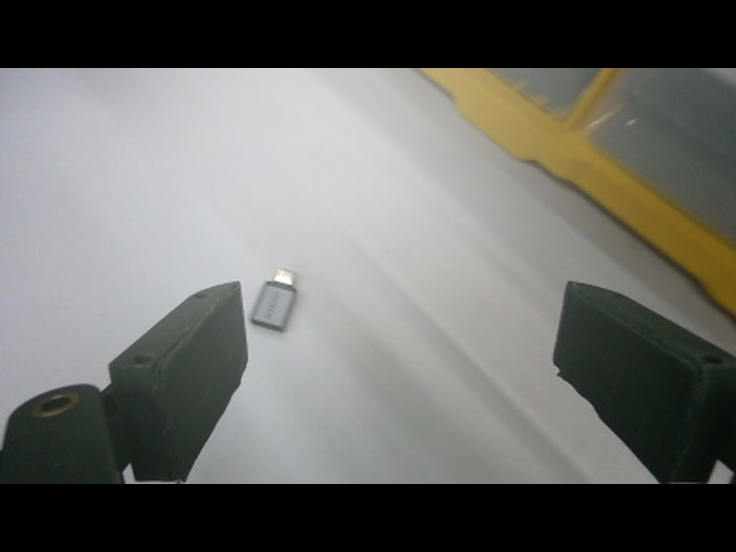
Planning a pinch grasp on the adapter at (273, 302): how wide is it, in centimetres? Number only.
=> 1.5
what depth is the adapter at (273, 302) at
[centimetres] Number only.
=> 15.4
